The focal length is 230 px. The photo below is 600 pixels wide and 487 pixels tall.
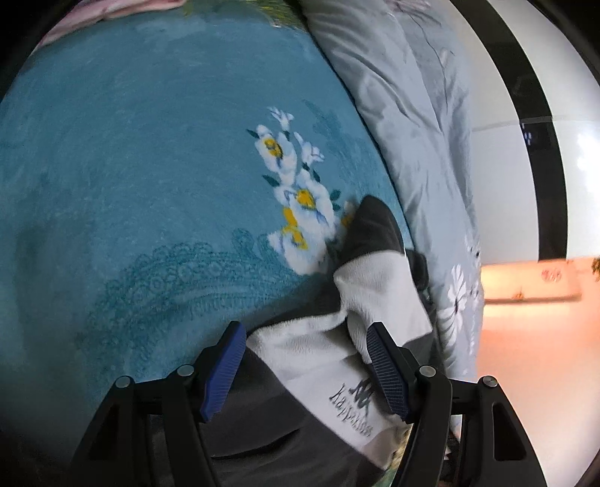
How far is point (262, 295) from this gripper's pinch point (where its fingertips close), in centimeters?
7.3

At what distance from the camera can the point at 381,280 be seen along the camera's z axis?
0.729ft

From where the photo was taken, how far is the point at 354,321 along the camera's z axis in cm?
21.0

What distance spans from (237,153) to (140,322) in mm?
163

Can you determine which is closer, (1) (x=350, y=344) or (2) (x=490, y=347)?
(1) (x=350, y=344)

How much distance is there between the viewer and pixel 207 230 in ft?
0.55

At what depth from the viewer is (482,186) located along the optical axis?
115.7 cm

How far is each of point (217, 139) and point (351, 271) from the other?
0.17 metres

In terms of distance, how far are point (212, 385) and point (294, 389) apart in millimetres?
141

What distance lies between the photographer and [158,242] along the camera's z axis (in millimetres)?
140

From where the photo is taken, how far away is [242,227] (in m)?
0.19

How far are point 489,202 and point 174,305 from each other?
1791mm

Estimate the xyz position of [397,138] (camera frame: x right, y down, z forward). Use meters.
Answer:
(0.170, -0.226, 0.349)

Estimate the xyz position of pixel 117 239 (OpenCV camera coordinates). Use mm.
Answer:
(-127, -16, 119)

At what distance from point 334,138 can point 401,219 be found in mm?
197

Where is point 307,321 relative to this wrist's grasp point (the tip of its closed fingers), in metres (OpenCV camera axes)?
(0.004, 0.014, 0.059)

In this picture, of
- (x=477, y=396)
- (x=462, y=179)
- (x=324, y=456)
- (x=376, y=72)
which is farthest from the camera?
(x=462, y=179)

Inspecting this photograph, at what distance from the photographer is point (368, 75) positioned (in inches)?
11.57

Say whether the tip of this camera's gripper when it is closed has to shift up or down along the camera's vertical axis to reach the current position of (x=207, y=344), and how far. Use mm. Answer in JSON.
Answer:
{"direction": "down", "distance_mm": 27}

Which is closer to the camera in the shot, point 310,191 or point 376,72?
point 310,191

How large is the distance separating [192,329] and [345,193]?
235 mm

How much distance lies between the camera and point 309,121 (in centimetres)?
25.3

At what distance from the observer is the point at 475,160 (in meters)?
1.09

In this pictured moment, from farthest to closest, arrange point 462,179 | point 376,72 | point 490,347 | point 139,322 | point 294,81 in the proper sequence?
point 490,347, point 462,179, point 376,72, point 294,81, point 139,322

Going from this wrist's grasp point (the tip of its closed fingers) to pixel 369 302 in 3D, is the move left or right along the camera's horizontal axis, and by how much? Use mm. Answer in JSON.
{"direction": "right", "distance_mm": 62}

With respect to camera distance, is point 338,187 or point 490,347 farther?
point 490,347

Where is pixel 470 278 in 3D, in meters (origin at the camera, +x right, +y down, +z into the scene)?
(0.569, 0.052, 0.640)
